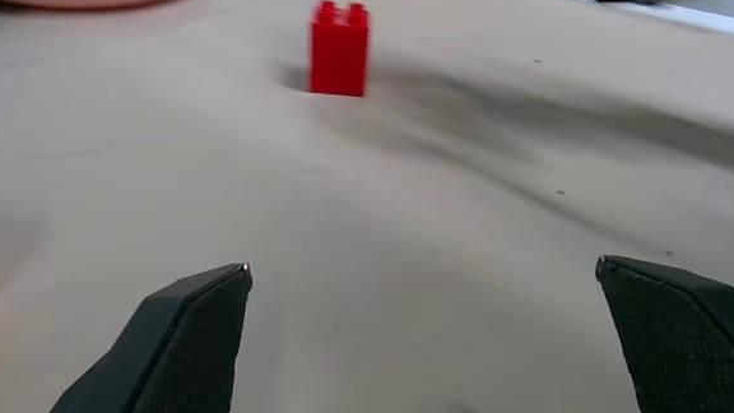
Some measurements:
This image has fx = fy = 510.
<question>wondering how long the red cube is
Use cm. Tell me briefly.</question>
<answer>4.5 cm end to end.</answer>
